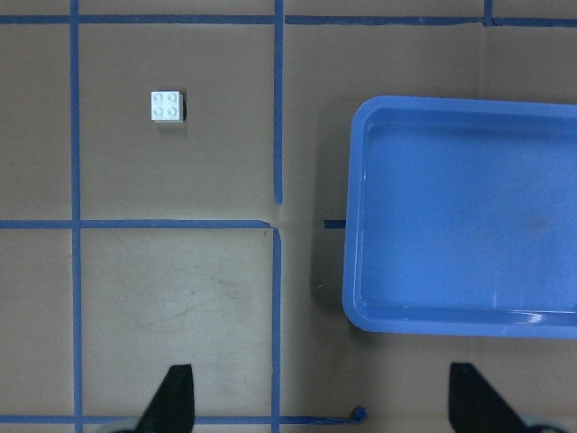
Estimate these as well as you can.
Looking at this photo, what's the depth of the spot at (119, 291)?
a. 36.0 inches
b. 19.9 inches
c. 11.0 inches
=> b
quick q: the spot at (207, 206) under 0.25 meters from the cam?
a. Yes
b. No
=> b
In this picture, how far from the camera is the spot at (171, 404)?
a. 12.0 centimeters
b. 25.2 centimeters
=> a
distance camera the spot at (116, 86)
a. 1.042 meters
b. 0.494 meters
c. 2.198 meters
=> b
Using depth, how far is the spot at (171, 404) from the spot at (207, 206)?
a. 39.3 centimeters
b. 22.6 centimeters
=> a
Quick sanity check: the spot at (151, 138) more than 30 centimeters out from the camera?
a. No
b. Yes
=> b
